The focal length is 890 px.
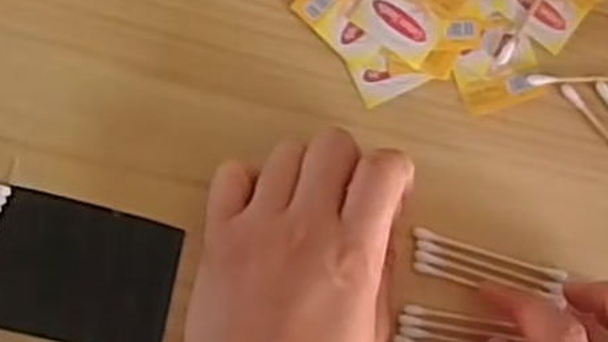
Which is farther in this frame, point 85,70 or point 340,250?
point 85,70

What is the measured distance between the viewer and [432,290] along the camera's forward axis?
0.400m

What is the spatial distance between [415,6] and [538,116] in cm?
7.7

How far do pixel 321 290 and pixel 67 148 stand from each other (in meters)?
0.138

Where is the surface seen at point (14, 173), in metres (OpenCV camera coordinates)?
(-0.131, 0.001, 0.410)

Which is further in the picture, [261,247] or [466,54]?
[466,54]

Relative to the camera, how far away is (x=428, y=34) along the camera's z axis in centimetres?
41.2

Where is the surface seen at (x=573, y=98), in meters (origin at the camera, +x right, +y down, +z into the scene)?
(0.125, -0.034, 0.411)

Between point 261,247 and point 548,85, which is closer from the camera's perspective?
point 261,247

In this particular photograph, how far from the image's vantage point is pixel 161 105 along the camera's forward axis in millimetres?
413

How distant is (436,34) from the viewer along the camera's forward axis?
412 mm

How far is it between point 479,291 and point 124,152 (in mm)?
173

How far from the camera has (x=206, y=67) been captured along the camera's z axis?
1.359 feet

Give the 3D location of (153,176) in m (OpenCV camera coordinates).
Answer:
(-0.069, 0.003, 0.412)

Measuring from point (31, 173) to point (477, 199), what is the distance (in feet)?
0.668

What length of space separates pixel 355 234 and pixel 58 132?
14.7cm

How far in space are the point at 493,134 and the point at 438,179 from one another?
0.109 feet

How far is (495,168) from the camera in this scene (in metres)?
0.410

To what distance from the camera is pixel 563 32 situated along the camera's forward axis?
1.361ft

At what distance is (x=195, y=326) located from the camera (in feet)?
1.267

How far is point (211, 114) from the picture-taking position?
0.415m
